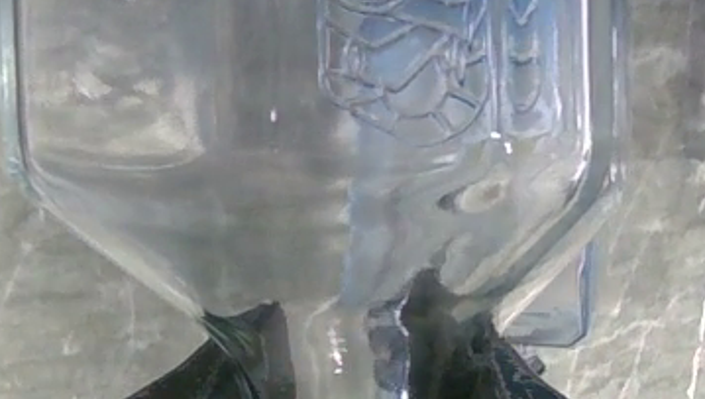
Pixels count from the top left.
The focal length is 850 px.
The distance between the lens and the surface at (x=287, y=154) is 120 mm.
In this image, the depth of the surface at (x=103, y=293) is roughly 263 mm.
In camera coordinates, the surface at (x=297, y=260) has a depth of 121 mm.
